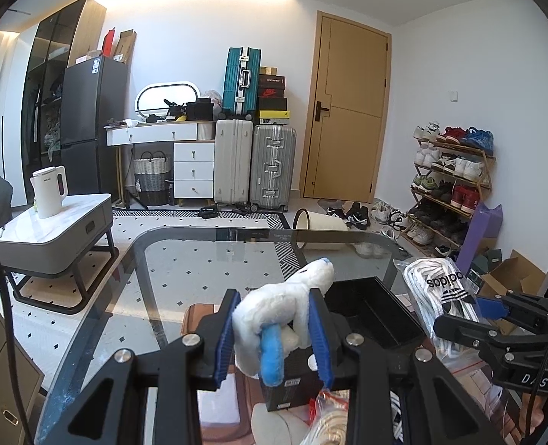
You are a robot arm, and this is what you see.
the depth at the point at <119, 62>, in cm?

147.4 cm.

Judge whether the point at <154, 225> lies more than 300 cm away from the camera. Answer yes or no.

no

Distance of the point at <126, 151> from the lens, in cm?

Approximately 185.5 cm.

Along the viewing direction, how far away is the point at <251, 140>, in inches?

70.4 in, roughly.

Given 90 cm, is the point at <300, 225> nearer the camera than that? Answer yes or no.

no

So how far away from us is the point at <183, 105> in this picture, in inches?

68.3 in or so.

